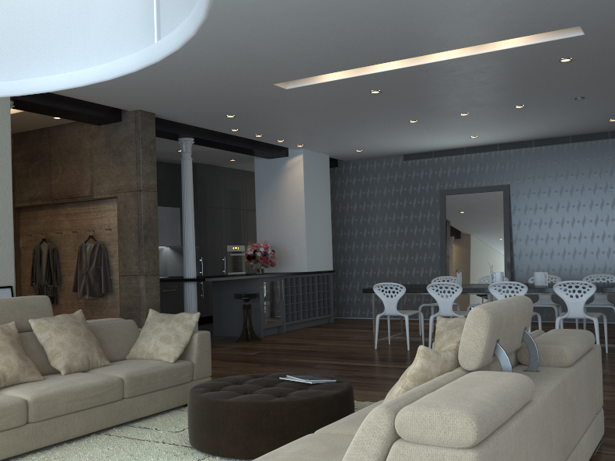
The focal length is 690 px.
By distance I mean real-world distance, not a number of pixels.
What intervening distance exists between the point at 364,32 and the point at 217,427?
3.42 metres

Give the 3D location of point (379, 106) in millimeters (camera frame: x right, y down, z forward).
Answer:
(888, -1520, 8547)

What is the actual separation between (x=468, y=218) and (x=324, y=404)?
848 centimetres

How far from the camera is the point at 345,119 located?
924 cm

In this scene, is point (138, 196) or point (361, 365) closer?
point (361, 365)

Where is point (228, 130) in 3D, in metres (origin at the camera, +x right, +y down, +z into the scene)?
(-1.10, -1.41, 9.69)

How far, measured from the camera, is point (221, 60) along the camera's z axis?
20.7 feet

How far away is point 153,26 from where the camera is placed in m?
0.70

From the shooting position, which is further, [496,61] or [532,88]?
[532,88]

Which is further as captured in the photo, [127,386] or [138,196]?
[138,196]

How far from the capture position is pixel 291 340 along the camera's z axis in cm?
983

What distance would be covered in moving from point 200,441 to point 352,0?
3193 mm

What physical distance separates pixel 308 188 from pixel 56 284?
4518 millimetres

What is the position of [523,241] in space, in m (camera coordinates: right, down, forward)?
(3.58, 0.18, 11.52)

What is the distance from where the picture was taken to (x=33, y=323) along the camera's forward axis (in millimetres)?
4851

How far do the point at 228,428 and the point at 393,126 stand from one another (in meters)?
6.72

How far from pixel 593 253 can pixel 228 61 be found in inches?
285

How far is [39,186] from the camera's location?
908 centimetres

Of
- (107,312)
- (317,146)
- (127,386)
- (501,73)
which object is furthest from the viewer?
(317,146)

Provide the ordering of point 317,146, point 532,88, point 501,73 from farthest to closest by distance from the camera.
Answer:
point 317,146 → point 532,88 → point 501,73

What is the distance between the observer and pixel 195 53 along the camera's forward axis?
20.0 feet

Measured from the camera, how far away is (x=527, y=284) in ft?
29.9

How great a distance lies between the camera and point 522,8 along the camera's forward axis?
5.31m
